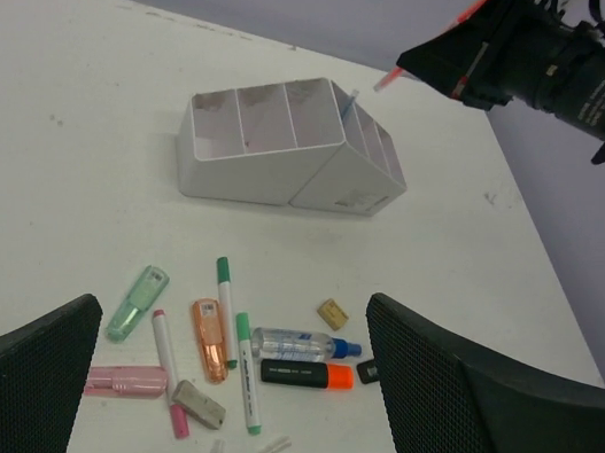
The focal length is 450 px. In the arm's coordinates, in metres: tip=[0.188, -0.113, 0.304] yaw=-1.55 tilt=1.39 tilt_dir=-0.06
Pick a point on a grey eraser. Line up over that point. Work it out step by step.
Grey eraser: at (198, 405)
Spot straight below the gripper: (107, 443)
Error right in the image ≈ 0.073 m
Error up in the image ≈ 0.034 m
Image right, in the arm's axes = (cos(yaw), sin(yaw)) = (cos(-1.55), sin(-1.55)) = (0.021, -1.000)
Image up, in the arm's axes = (-sin(yaw), cos(yaw)) = (1.000, 0.021)
Move = error right × image right + error up × image up = 0.073 × (0.021, -1.000) + 0.034 × (1.000, 0.021) = (0.036, -0.072) m
Goal = tip + move = (0.188, -0.113) + (0.036, -0.072) = (0.224, -0.185) m
Distance to move = √(0.036² + (-0.072)²) = 0.080 m
Lined up before moving (within 0.02 m)? 0.080 ≥ 0.02, so no
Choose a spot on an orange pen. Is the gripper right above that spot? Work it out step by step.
Orange pen: at (206, 311)
Spot straight below the gripper: (107, 443)
Error right in the image ≈ 0.077 m
Error up in the image ≈ 0.128 m
Image right, in the arm's axes = (cos(yaw), sin(yaw)) = (cos(-1.55), sin(-1.55)) = (0.021, -1.000)
Image up, in the arm's axes = (-sin(yaw), cos(yaw)) = (1.000, 0.021)
Move = error right × image right + error up × image up = 0.077 × (0.021, -1.000) + 0.128 × (1.000, 0.021) = (0.130, -0.074) m
Goal = tip + move = (0.188, -0.113) + (0.130, -0.074) = (0.318, -0.187) m
Distance to move = √(0.130² + (-0.074)²) = 0.150 m
Lined up (within 0.02 m)? 0.150 ≥ 0.02, so no
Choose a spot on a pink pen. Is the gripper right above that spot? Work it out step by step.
Pink pen: at (145, 382)
Spot straight below the gripper: (107, 443)
Error right in the image ≈ 0.023 m
Error up in the image ≈ 0.052 m
Image right, in the arm's axes = (cos(yaw), sin(yaw)) = (cos(-1.55), sin(-1.55)) = (0.021, -1.000)
Image up, in the arm's axes = (-sin(yaw), cos(yaw)) = (1.000, 0.021)
Move = error right × image right + error up × image up = 0.023 × (0.021, -1.000) + 0.052 × (1.000, 0.021) = (0.052, -0.022) m
Goal = tip + move = (0.188, -0.113) + (0.052, -0.022) = (0.240, -0.135) m
Distance to move = √(0.052² + (-0.022)²) = 0.056 m
Lined up (within 0.02 m)? 0.056 ≥ 0.02, so no
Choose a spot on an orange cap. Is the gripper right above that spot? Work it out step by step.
Orange cap: at (339, 374)
Spot straight below the gripper: (107, 443)
Error right in the image ≈ 0.230 m
Error up in the image ≈ 0.079 m
Image right, in the arm's axes = (cos(yaw), sin(yaw)) = (cos(-1.55), sin(-1.55)) = (0.021, -1.000)
Image up, in the arm's axes = (-sin(yaw), cos(yaw)) = (1.000, 0.021)
Move = error right × image right + error up × image up = 0.230 × (0.021, -1.000) + 0.079 × (1.000, 0.021) = (0.084, -0.228) m
Goal = tip + move = (0.188, -0.113) + (0.084, -0.228) = (0.272, -0.341) m
Distance to move = √(0.084² + (-0.228)²) = 0.243 m
Lined up (within 0.02 m)? 0.243 ≥ 0.02, so no
